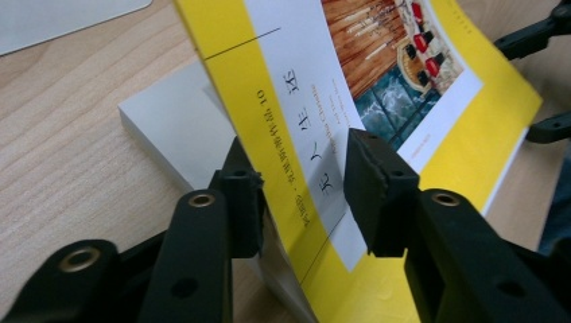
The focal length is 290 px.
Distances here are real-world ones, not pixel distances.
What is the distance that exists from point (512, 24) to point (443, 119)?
203mm

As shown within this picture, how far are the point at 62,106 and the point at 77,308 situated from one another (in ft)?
0.357

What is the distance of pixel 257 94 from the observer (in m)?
0.091

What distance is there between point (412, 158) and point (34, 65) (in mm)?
181

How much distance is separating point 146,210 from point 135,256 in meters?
0.054

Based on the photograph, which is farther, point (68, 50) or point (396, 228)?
point (68, 50)

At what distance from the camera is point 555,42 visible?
289 millimetres

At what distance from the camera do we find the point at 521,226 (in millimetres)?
170

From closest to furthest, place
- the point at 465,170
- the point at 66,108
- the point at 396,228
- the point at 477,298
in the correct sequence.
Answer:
the point at 477,298, the point at 396,228, the point at 66,108, the point at 465,170

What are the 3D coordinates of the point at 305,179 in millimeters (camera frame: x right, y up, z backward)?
(8, -7, -108)

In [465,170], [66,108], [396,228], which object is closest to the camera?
[396,228]

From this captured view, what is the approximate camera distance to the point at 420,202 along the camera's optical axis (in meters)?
0.073

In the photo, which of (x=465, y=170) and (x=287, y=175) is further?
(x=465, y=170)

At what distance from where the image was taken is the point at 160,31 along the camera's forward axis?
0.154 meters

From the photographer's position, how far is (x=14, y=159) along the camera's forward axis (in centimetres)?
10.9

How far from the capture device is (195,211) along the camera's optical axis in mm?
68

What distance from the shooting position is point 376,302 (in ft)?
0.398

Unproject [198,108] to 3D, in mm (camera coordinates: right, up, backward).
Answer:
(-41, 25, -140)

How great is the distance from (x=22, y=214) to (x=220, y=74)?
0.090 metres

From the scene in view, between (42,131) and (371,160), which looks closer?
(371,160)

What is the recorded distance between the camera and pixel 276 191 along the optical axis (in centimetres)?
9.9

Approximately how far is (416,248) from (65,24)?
17.6 cm

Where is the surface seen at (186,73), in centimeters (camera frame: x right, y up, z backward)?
(-4.9, 4.4, -14.6)
